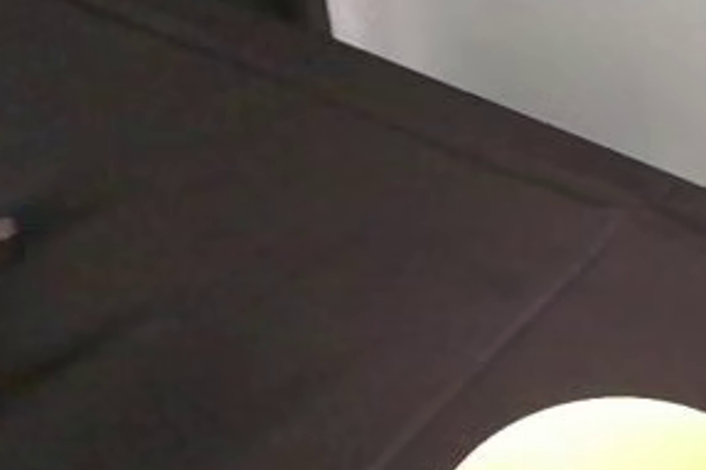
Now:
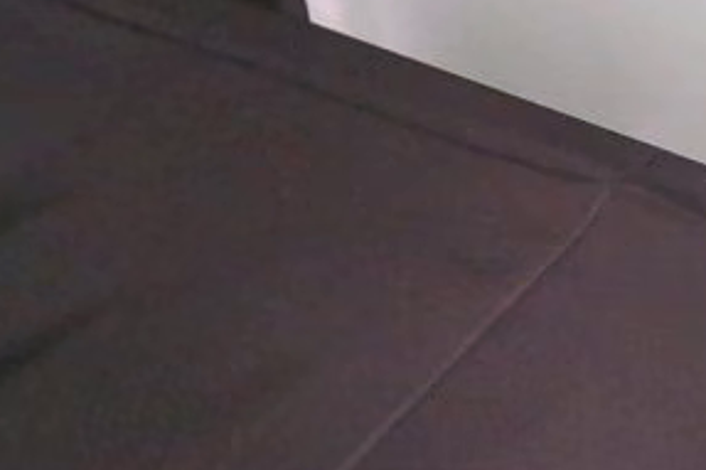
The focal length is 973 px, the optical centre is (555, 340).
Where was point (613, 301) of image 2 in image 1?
[626, 318]
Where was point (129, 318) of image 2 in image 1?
[175, 321]
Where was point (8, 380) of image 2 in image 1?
[63, 376]
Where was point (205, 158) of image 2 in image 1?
[243, 171]
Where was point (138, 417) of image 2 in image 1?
[186, 414]
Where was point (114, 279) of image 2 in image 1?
[160, 284]
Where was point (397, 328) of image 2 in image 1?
[425, 338]
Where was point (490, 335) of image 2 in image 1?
[512, 347]
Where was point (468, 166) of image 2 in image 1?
[492, 185]
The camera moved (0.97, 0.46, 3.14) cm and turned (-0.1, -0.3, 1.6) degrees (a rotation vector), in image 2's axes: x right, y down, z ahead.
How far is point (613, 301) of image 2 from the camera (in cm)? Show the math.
Same point in image 1: (626, 318)
Lens distortion: small
Without the rotation = (626, 318) rotated by (0.1, 0.3, -1.6) degrees = (630, 314)
Disparity in x = 630 − 613 = 17 px
Pixels from centre = 630 − 555 = 75 px
Depth = (focal length × move right − pixels from centre × move ahead) / disparity = (973 × 0.97 − 75 × 3.14) / 17 = (943.81 − 235.5) / 17 = 708.31 / 17 = 41.7 cm
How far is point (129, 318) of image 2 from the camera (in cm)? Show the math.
Same point in image 1: (175, 321)
Lens distortion: small
Without the rotation = (175, 321) rotated by (0.1, 0.3, -1.6) degrees = (180, 330)
Disparity in x = 180 − 129 = 51 px
Pixels from centre = 180 − 555 = -375 px
Depth = (focal length × move right − pixels from centre × move ahead) / disparity = (973 × 0.97 − (-375) × 3.14) / 51 = (943.81 − (-1177.5)) / 51 = 2121.31 / 51 = 41.6 cm
